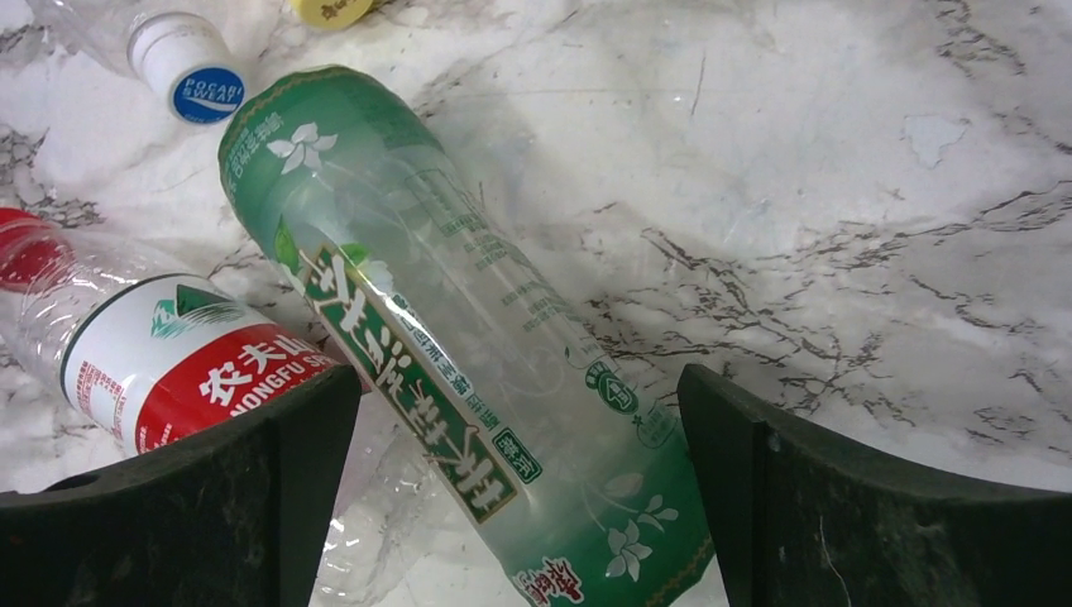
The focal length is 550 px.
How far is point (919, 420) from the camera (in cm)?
16.1
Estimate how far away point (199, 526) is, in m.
0.080
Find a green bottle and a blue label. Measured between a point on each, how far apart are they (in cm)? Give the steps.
Green bottle: at (560, 455), depth ~ 13.1 cm
Blue label: at (210, 94), depth ~ 19.4 cm
Gap across the image ~ 16.6 cm
Depth gap = 19.4 - 13.1 = 6.3 cm
Total distance = sqrt(gap across the image**2 + depth gap**2) = sqrt(16.6**2 + 6.3**2) = 17.8 cm
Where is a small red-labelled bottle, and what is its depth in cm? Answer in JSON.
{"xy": [162, 357], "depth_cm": 17.2}
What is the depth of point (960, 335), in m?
0.157
